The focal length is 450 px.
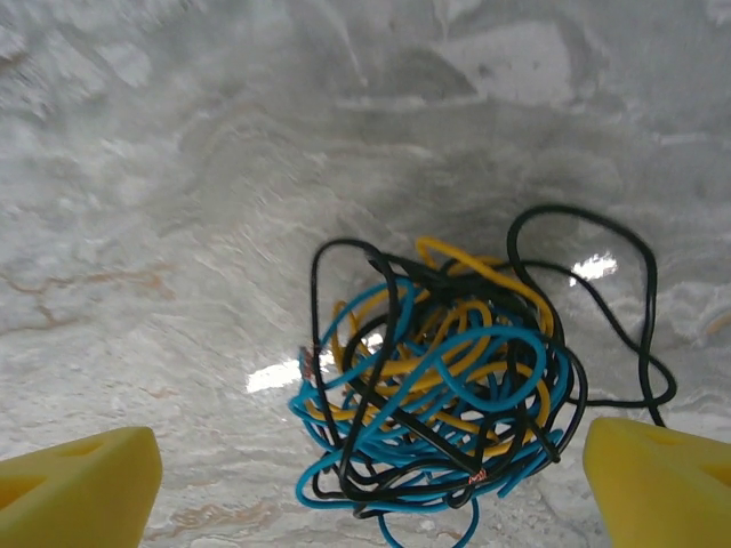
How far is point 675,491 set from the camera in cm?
6.8

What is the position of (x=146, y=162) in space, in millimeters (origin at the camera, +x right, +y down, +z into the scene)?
(-70, -36, 142)

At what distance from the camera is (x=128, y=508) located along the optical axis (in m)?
0.084

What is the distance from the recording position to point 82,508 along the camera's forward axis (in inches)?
2.79

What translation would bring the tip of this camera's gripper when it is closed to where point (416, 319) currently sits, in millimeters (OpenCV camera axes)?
(12, -23, 28)

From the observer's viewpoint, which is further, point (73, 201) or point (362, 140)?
point (73, 201)

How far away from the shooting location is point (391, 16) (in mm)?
116

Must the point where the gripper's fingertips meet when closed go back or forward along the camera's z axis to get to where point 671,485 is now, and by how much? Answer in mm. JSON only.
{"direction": "back", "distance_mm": 24}

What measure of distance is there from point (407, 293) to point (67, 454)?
7.9 cm

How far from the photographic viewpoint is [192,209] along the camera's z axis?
145mm

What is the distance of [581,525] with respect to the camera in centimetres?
16.9

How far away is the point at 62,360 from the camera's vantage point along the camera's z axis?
0.178m

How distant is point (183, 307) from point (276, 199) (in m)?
0.056

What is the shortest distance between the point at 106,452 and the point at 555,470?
146 mm

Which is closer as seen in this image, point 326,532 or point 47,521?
point 47,521

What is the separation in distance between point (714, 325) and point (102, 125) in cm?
19.8

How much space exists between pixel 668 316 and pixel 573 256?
0.035 m

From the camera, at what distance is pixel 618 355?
14.1 centimetres

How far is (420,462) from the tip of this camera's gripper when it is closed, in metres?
0.025

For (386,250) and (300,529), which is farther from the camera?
(300,529)

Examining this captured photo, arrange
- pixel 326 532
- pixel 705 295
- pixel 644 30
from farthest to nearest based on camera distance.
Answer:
pixel 326 532
pixel 705 295
pixel 644 30

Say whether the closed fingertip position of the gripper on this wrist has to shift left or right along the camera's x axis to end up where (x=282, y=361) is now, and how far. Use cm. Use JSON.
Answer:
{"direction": "left", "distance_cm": 3.2}

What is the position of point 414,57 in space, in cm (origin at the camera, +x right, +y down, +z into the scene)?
(1.3, -5.8, 11.9)

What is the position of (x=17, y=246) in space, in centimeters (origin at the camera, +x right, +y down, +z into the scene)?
(-12.8, -1.0, 16.1)

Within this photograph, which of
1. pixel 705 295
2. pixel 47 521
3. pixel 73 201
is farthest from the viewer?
pixel 73 201

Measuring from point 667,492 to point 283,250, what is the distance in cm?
11.4

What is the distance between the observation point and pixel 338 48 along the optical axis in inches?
4.76
